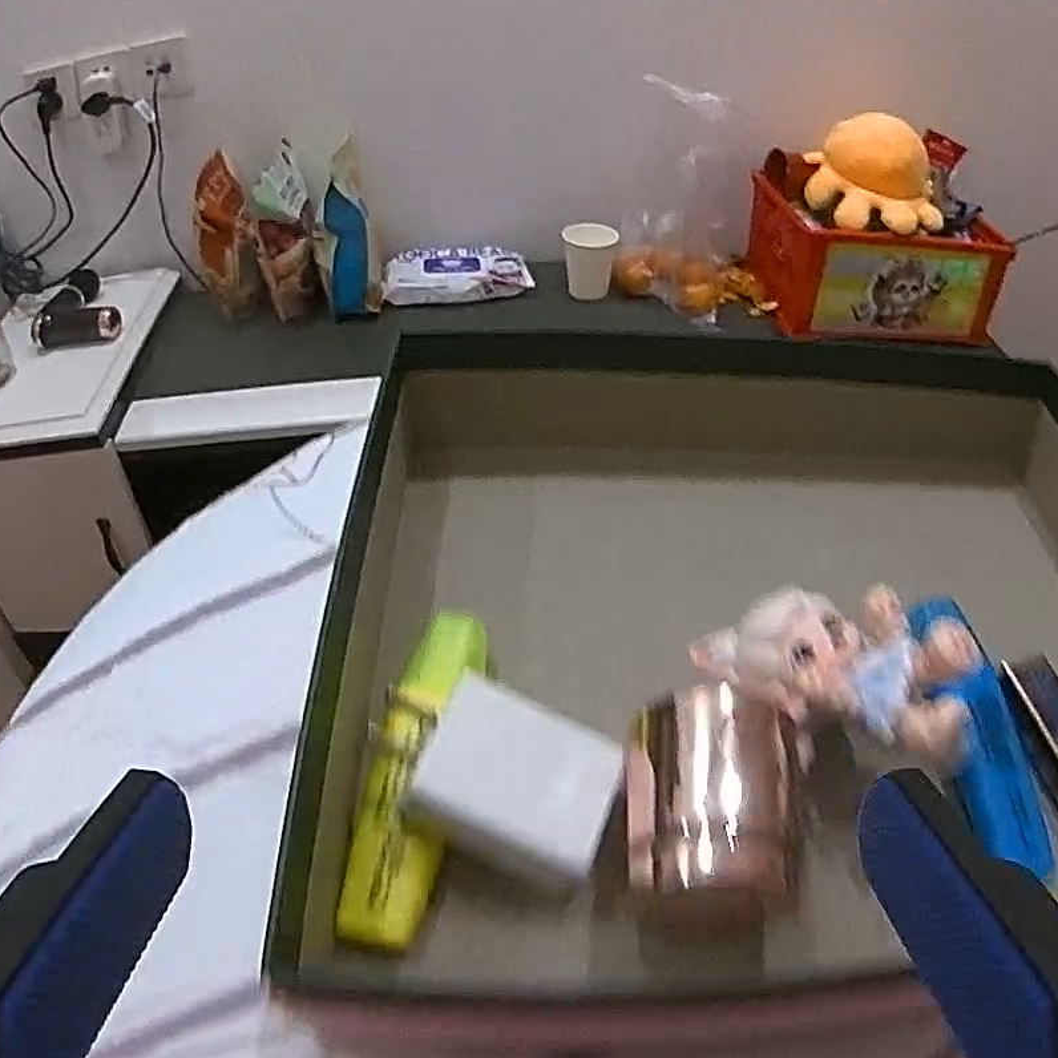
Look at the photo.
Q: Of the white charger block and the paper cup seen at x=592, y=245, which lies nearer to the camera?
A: The white charger block
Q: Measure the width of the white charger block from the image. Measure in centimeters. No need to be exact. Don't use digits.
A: Five centimetres
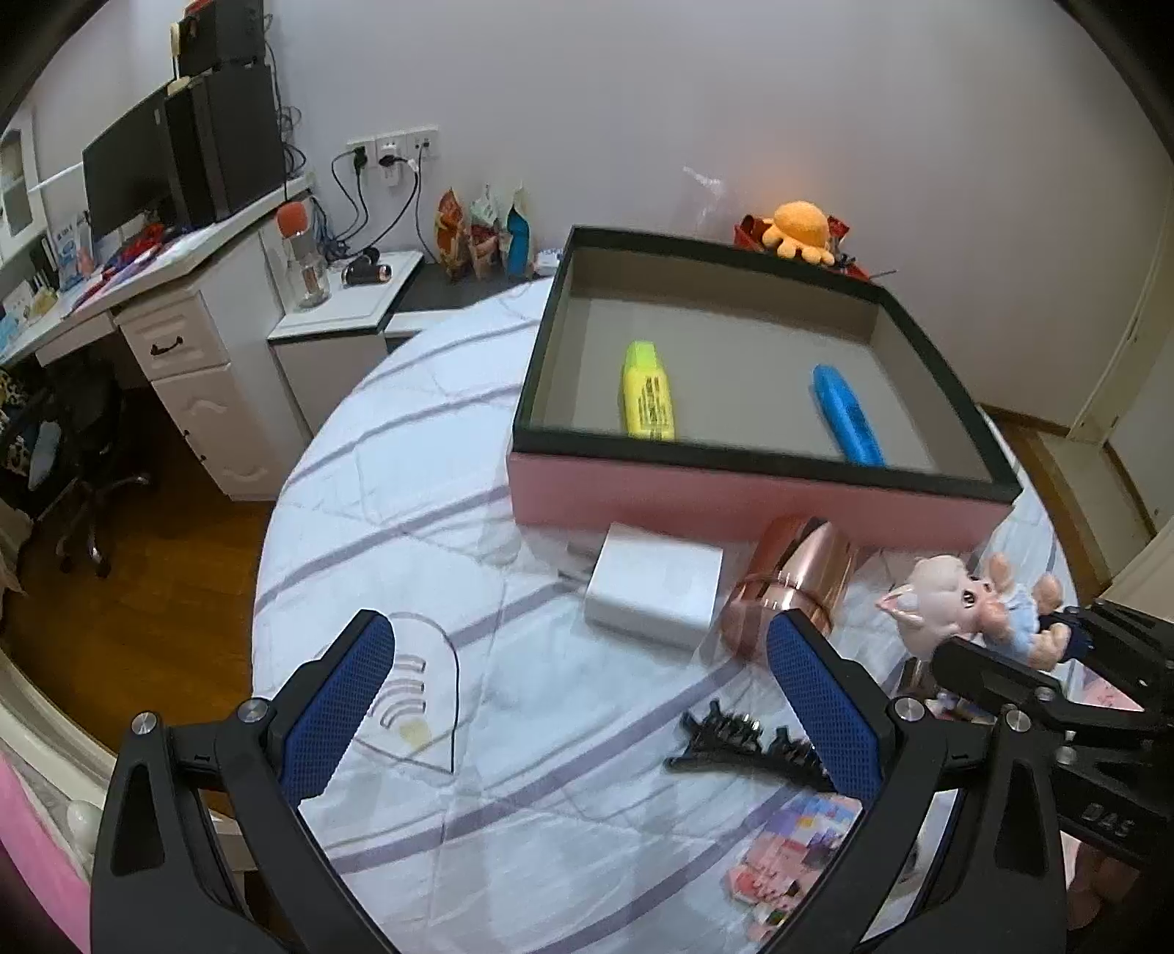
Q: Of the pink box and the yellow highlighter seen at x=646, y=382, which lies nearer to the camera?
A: The yellow highlighter
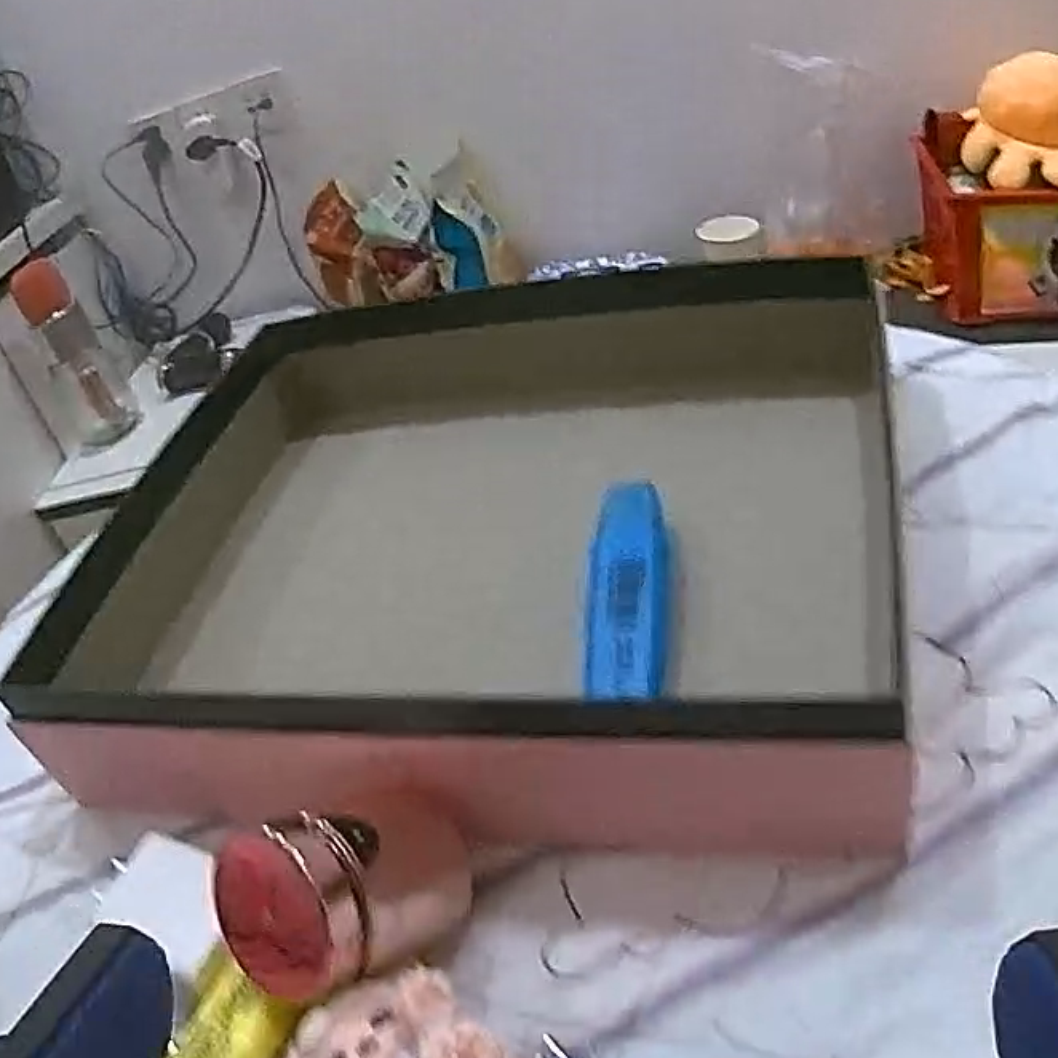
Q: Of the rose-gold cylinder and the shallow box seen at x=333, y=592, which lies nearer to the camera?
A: The rose-gold cylinder
